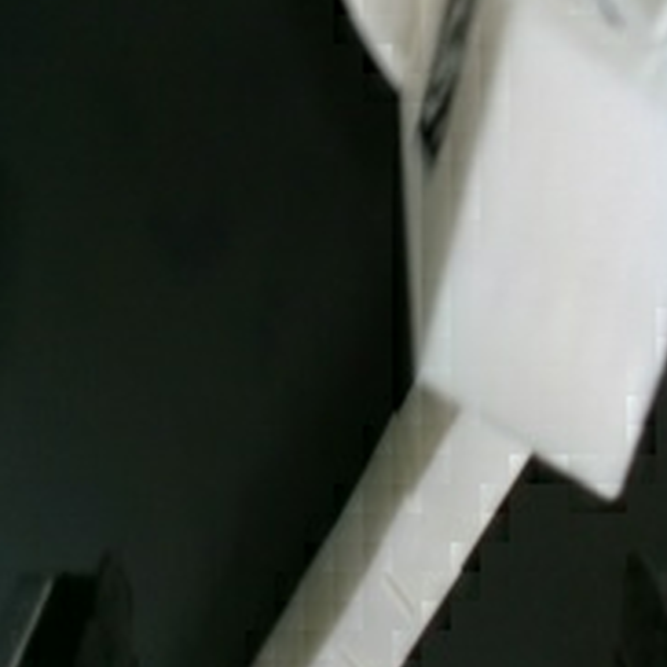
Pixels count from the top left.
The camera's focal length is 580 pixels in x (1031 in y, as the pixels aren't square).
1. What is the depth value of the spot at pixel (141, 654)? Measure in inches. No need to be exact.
Depth: 8in.
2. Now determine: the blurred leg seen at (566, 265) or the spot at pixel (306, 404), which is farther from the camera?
The spot at pixel (306, 404) lies farther out.
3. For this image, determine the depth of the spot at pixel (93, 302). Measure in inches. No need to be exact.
I'd say 7in.
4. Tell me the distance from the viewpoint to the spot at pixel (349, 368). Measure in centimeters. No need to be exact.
The spot at pixel (349, 368) sits about 19cm away.
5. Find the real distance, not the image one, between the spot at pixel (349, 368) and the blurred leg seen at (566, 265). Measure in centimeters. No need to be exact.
11cm
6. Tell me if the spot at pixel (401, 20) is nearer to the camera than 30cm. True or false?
true
